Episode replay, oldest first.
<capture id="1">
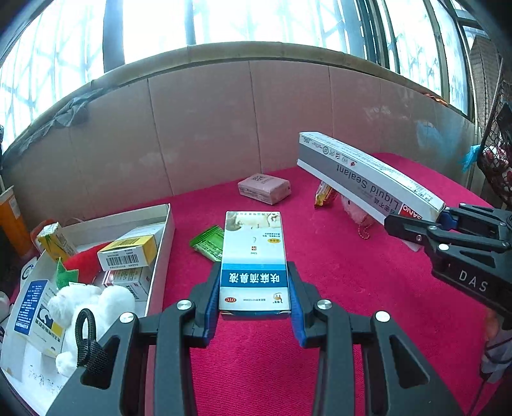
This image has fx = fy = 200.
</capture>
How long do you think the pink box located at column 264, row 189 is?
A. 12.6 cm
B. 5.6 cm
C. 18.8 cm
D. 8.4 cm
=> D
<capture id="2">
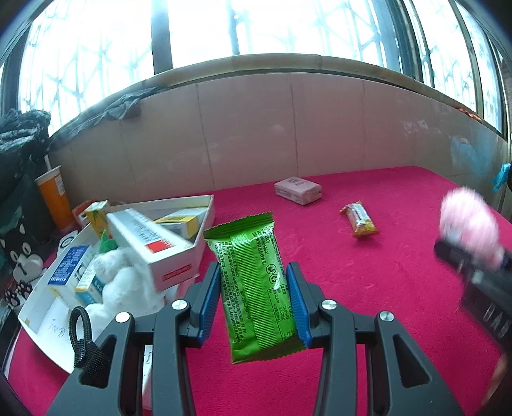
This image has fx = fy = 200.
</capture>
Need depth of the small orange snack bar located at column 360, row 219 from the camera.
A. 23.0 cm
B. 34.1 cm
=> A
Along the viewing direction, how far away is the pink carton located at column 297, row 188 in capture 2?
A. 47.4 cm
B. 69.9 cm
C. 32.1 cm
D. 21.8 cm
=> C
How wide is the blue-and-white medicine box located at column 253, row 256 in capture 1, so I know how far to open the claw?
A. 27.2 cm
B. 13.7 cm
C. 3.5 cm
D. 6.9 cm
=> C
